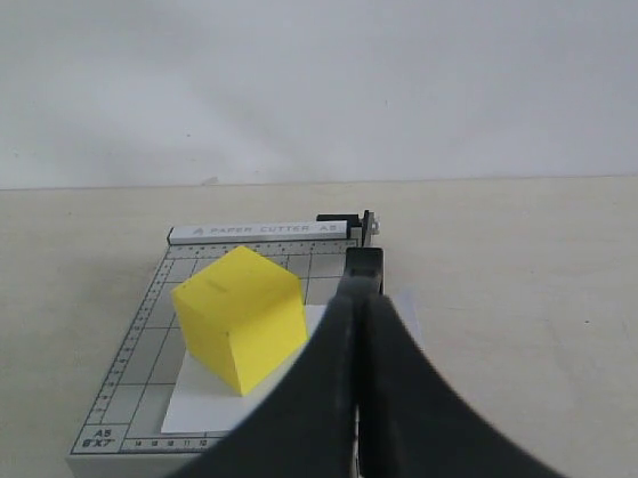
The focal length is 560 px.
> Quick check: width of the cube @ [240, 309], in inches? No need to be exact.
About 4 inches.
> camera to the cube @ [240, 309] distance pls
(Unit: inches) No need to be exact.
About 14 inches.
